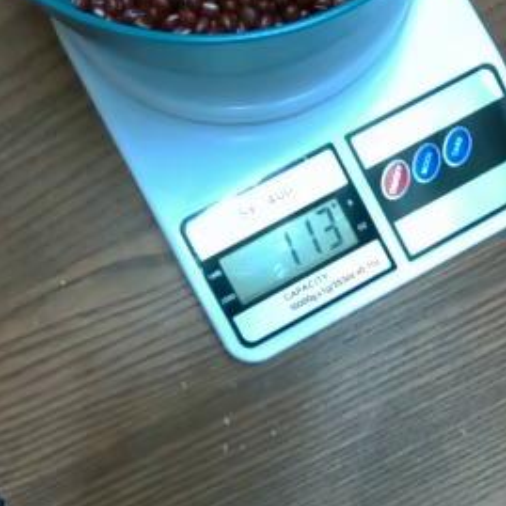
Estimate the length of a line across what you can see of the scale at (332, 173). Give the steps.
True size ≈ 15.0 cm
Opposite edges: (147, 199), (481, 21)
Size in the image = √((481 − 147)² + (199 − 21)²) = 378 px
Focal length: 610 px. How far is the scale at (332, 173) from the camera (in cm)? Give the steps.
Distance = focal length × true size ÷ size in the image = 610 × 15.0 ÷ 378 = 24.2 cm
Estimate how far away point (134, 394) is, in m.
0.246
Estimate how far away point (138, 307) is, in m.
0.249
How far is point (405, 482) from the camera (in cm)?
24.9
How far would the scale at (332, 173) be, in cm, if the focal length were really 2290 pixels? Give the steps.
Distance = focal length × true size ÷ size in the image = 2290 × 15.0 ÷ 378 = 90.9 cm
